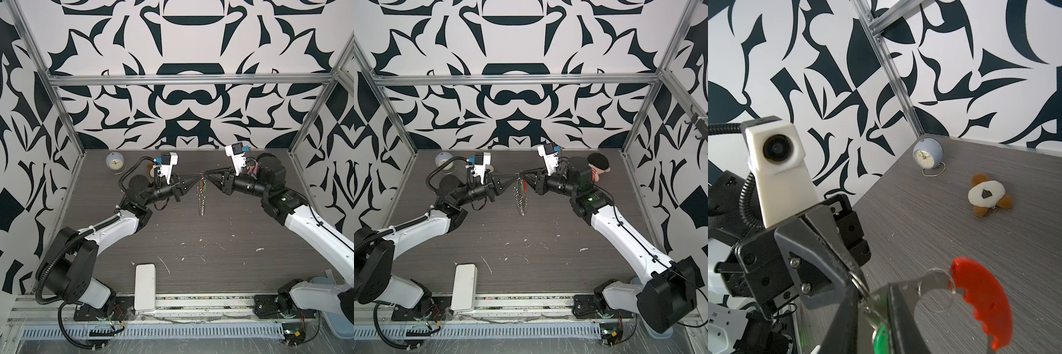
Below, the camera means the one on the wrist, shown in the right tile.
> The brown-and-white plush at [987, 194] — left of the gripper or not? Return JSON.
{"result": false}
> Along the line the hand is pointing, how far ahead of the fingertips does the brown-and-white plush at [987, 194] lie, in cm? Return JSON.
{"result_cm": 31.5}
